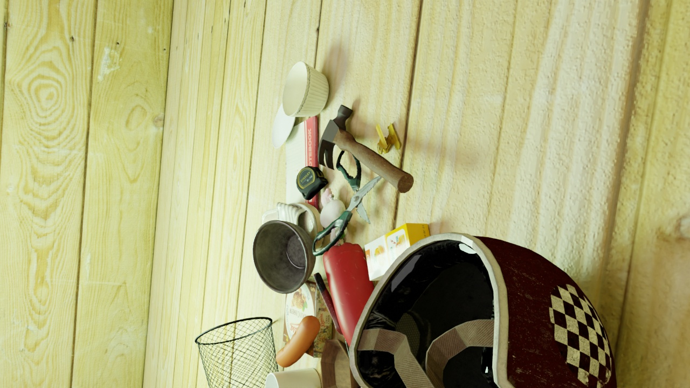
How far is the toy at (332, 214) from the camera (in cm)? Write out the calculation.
Edge pixels: (330, 188), (329, 240)
Real span across the view ≈ 9.9 cm
Span in the image = √((330 − 329)² + (240 − 188)²) = 52 px
Focal length ≈ 490 px
Distance = focal length × real span ÷ span in the image = 490 × 9.9 ÷ 52 = 93.3 cm
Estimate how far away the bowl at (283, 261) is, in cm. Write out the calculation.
Edge pixels: (283, 221), (283, 293)
Real span across the view ≈ 14.4 cm
Span in the image = 293 − 221 = 72 px
Distance = focal length × real span ÷ span in the image = 490 × 14.4 ÷ 72 = 98.0 cm
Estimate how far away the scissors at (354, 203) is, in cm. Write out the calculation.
Edge pixels: (344, 151), (313, 255)
Real span across the view ≈ 19.4 cm
Span in the image = √((344 − 313)² + (255 − 151)²) = 109 px
Distance = focal length × real span ÷ span in the image = 490 × 19.4 ÷ 109 = 87.2 cm
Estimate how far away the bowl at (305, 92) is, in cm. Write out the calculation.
Edge pixels: (301, 61), (301, 117)
Real span across the view ≈ 11.7 cm
Span in the image = 117 − 61 = 56 px
Distance = focal length × real span ÷ span in the image = 490 × 11.7 ÷ 56 = 102.4 cm
